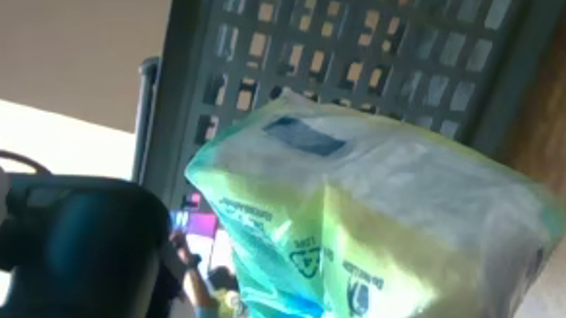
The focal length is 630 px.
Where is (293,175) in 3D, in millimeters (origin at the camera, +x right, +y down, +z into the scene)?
(2, 2, 95)

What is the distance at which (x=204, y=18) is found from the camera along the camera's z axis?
1.429 ft

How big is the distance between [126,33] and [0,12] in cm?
17.7

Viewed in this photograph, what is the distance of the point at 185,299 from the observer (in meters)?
0.349

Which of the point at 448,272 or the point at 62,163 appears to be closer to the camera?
the point at 448,272

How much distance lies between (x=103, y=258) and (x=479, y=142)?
0.316 m

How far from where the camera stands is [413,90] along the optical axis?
0.475 m

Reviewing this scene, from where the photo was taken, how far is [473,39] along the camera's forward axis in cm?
45.2

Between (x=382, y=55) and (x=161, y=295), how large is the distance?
233mm

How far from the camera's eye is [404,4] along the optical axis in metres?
0.437

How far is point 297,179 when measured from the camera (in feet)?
0.309

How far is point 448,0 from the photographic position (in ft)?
1.423

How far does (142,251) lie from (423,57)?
9.84 inches

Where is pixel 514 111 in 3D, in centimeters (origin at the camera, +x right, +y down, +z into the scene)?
(18.9, -3.8, 49.0)

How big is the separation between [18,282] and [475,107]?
1.101 ft

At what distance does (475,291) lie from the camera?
2.64 inches

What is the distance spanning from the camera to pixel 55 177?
34.5 centimetres

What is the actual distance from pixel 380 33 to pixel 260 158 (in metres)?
0.369

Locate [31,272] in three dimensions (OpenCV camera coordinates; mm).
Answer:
(-106, 48, 304)
